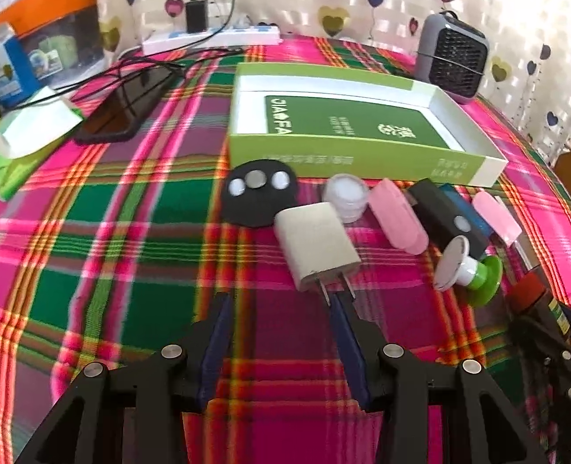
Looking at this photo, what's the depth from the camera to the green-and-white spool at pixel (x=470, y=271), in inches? Approximately 4.8in.
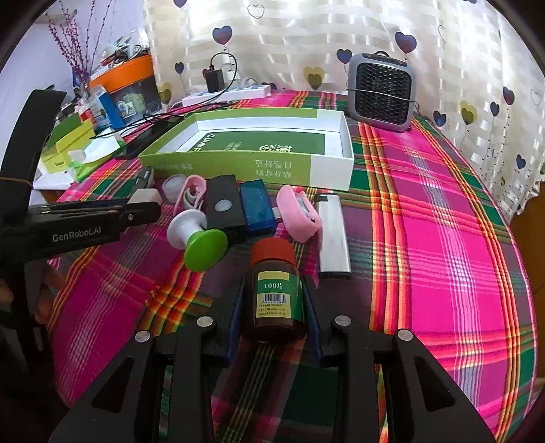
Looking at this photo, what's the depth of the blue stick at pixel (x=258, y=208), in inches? Approximately 6.2in.
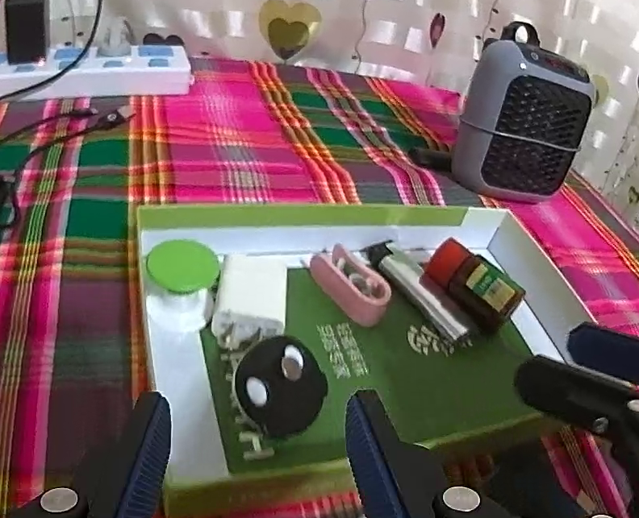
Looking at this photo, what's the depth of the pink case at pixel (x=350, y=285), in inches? Approximately 9.8in.
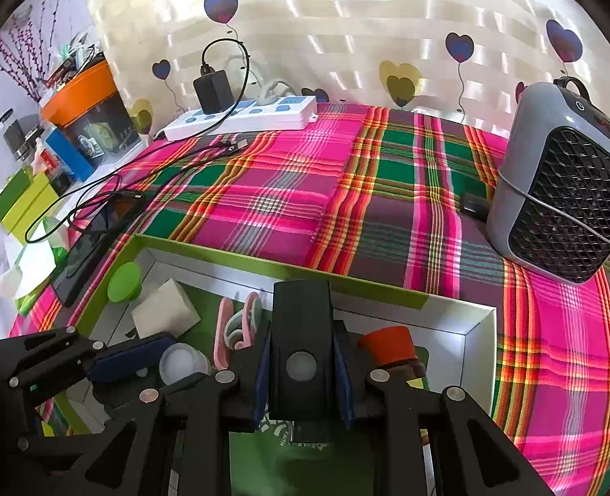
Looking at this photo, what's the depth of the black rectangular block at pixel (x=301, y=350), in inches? Approximately 3.9in.
